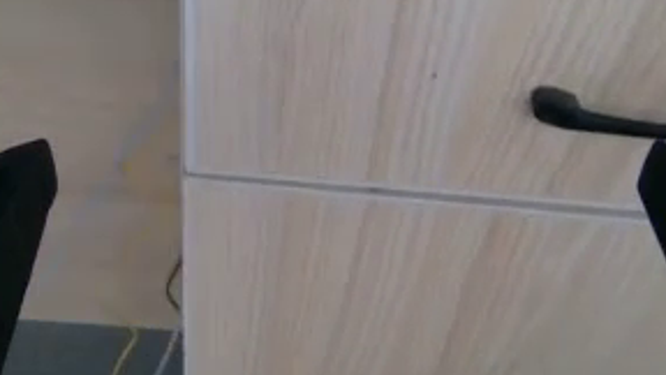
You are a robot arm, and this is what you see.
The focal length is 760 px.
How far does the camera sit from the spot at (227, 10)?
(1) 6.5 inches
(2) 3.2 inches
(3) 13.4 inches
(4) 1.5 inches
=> 3
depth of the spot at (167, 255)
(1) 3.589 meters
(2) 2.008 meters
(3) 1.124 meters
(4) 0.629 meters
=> 3
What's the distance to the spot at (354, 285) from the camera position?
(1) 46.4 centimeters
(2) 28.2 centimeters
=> 1
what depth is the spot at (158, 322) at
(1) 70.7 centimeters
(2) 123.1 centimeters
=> 2
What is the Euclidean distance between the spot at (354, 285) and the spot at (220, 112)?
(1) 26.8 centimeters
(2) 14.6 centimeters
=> 2
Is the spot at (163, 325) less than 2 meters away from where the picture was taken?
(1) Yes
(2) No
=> 1
